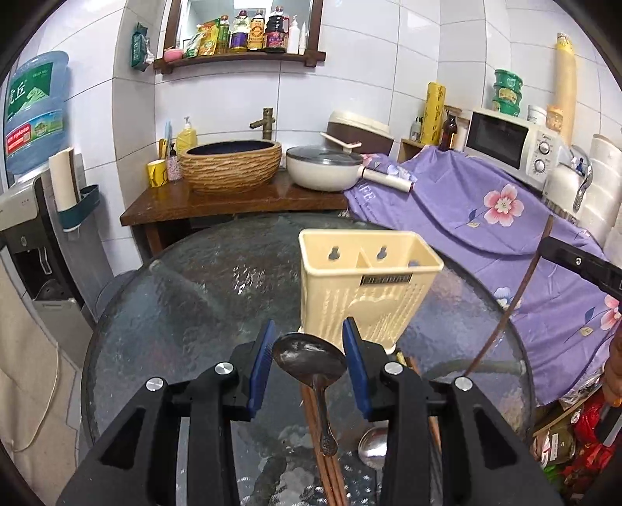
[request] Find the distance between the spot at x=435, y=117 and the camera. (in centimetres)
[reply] 91.6 centimetres
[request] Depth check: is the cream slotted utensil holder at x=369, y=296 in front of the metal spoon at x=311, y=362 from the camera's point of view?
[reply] no
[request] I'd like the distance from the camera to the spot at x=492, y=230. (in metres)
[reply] 0.627 metres
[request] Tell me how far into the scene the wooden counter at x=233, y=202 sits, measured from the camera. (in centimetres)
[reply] 69.9 centimetres
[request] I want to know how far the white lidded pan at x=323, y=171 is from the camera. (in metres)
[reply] 0.731 metres
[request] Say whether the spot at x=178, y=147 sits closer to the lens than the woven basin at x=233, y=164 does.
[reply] no
